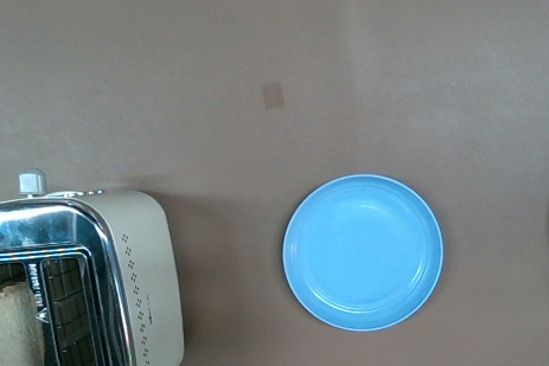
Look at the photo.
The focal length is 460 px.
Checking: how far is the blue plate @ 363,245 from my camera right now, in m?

~0.585 m.

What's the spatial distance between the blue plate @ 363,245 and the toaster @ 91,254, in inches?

~12.5 in.

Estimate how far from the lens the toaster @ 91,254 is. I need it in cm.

~41.7 cm.

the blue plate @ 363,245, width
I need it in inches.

~7.8 in.

